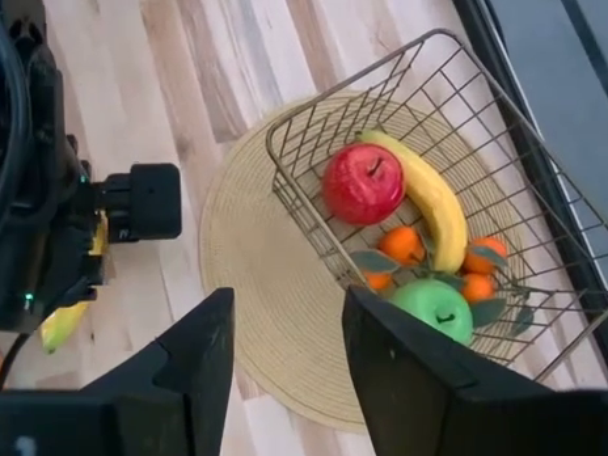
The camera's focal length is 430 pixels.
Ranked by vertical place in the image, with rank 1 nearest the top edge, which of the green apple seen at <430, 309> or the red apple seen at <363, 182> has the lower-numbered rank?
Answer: the red apple
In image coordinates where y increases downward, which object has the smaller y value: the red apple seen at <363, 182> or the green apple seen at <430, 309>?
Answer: the red apple
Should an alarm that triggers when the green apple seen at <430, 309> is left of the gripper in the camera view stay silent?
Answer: yes
